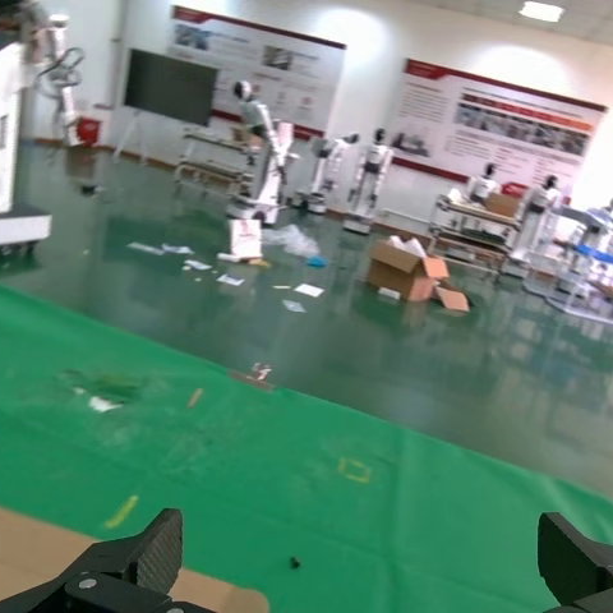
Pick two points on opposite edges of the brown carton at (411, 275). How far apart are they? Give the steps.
Real size ≈ 58.9 cm
Opposite edges: (370, 262), (435, 283)
Apparent size = √((435 − 370)² + (283 − 262)²) = 68 px
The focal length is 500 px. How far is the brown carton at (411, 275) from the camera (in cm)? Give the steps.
Depth = focal length × real size / apparent size = 500 × 58.9 / 68 = 433.1 cm
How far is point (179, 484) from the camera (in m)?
0.521
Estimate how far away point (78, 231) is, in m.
3.795
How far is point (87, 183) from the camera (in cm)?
551.3
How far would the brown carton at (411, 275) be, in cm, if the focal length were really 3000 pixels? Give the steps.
Depth = focal length × real size / apparent size = 3000 × 58.9 / 68 = 2598.5 cm
